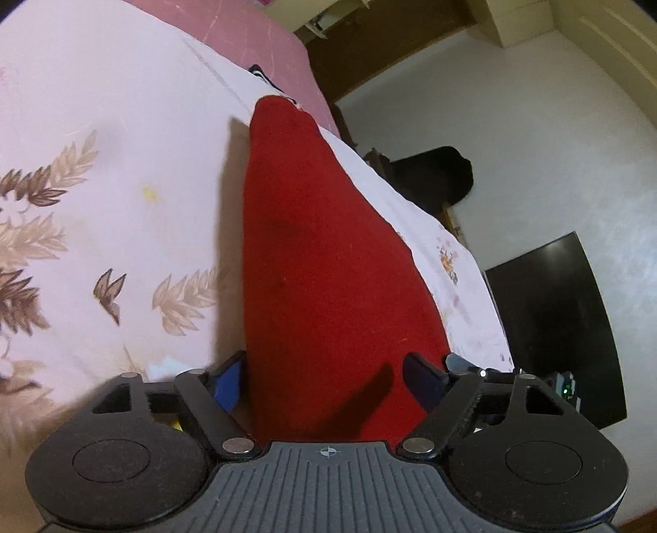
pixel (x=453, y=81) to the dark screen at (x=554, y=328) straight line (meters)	2.38
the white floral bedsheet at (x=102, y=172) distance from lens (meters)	0.12
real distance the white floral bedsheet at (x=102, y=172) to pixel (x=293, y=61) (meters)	1.47
